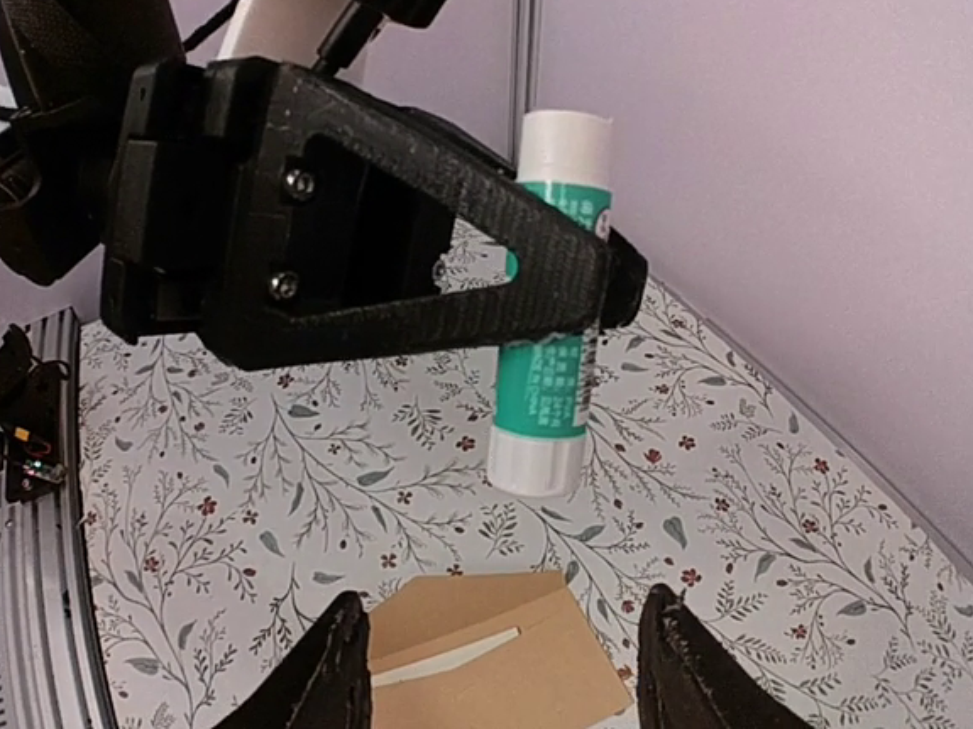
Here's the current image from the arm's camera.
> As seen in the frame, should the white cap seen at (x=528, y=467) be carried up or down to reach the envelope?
Down.
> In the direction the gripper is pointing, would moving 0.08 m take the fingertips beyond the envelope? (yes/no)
No.
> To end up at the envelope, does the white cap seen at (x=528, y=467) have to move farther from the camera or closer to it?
Farther.
